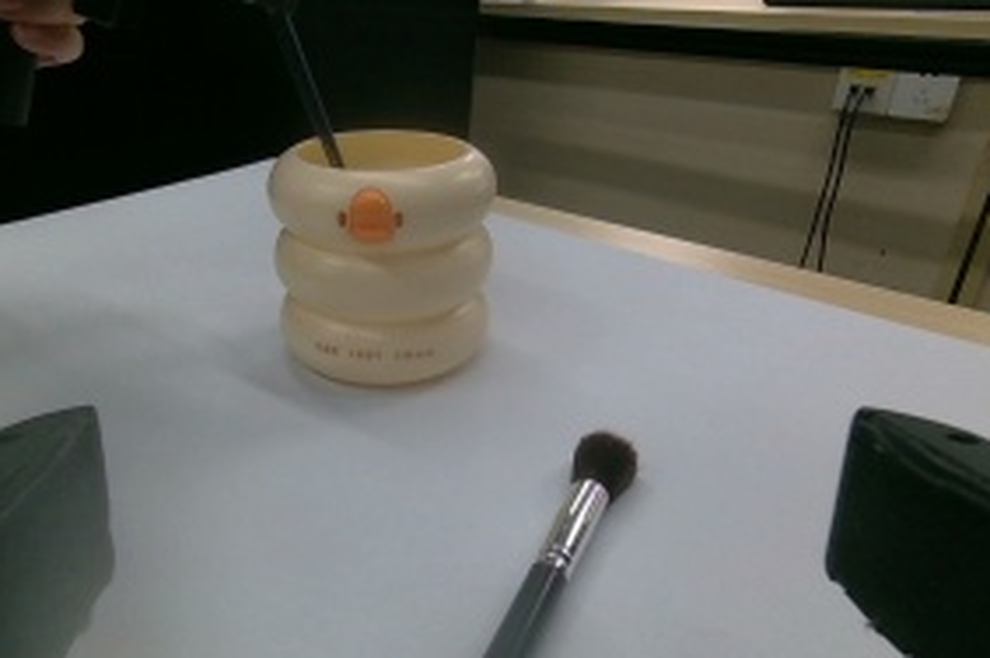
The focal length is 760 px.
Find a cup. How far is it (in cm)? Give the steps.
Position in the image: (383, 253)
Opposite edges: (274, 259), (488, 259)
Apparent span = 488 − 274 = 214 px
True span ≈ 9.7 cm
Distance = focal length × true span / apparent span = 760 × 9.7 / 214 = 34.4 cm
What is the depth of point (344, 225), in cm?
30.6
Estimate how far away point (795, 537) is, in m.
0.26
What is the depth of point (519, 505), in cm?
27.7
